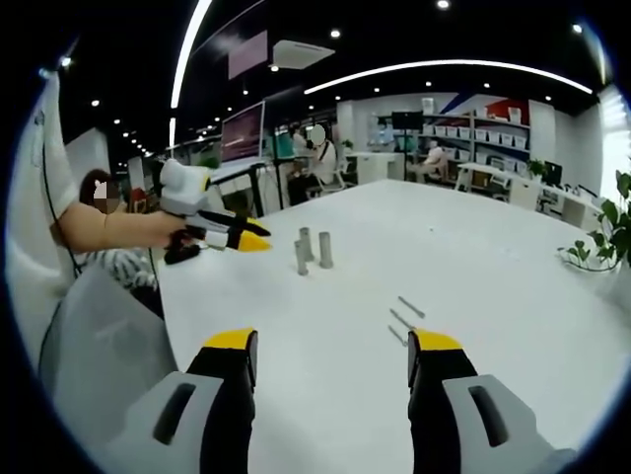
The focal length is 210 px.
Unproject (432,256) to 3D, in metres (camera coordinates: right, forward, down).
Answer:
(0.215, 0.383, 0.031)

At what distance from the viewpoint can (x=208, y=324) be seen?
0.257m

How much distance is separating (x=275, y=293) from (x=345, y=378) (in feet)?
0.594

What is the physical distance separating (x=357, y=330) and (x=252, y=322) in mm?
144

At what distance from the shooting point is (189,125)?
3.935m

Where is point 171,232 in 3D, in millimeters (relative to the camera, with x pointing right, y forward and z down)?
(-232, 251, -12)

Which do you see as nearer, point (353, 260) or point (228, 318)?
point (228, 318)

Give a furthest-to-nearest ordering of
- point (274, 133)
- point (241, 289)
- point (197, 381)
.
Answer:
1. point (274, 133)
2. point (241, 289)
3. point (197, 381)

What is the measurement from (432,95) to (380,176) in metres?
3.557

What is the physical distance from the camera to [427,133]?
4.486 meters

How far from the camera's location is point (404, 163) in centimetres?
363.5

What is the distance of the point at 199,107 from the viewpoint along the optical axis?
3565 mm

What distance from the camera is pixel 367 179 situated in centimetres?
357.3

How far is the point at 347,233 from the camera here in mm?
514

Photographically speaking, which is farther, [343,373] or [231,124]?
[231,124]

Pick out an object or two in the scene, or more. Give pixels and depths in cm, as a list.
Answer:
- cotter pins (401,318): 25.3 cm

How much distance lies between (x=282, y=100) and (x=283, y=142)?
0.447 m

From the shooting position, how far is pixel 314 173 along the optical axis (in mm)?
2425
